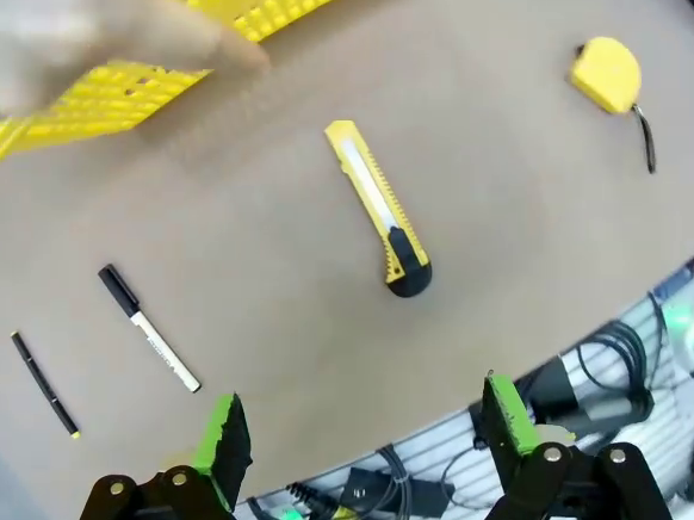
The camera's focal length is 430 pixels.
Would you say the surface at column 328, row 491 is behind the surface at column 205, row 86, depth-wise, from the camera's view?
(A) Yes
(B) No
A
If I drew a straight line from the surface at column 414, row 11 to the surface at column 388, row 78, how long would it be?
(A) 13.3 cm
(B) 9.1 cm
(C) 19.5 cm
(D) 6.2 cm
D
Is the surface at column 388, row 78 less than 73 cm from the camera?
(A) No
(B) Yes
B
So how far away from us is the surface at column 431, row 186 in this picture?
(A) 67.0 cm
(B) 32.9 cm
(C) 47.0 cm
B
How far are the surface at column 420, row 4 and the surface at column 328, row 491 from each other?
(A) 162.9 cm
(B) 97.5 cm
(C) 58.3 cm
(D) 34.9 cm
C
